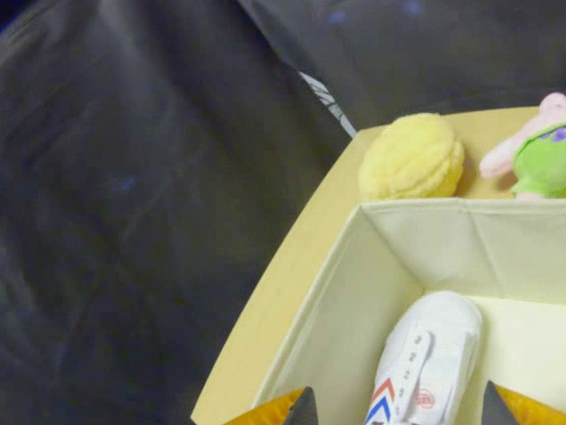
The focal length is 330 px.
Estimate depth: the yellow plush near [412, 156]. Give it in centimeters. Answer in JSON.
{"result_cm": 41.5}
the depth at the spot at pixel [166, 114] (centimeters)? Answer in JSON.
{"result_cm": 70.8}
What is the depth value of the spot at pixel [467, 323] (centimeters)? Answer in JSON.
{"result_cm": 22.9}
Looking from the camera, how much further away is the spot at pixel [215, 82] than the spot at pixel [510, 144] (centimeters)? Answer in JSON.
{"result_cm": 43.4}
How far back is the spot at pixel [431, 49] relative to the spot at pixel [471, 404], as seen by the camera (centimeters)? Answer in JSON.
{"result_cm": 38.7}
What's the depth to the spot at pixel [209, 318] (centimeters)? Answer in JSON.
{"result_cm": 74.6}
